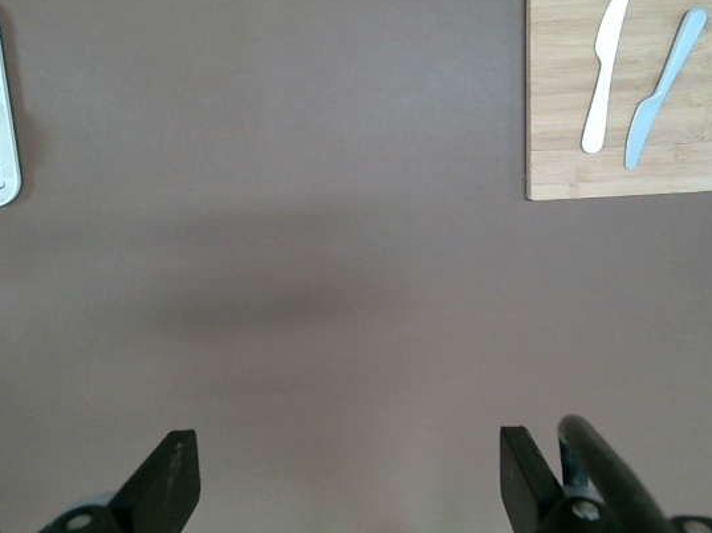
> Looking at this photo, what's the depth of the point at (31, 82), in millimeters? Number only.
561
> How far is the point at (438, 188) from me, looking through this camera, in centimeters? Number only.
57.2
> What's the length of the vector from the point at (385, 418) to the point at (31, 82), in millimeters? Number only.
553
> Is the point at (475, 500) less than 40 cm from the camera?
no
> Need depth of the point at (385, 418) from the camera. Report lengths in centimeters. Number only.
64.0
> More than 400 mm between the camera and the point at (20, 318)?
yes
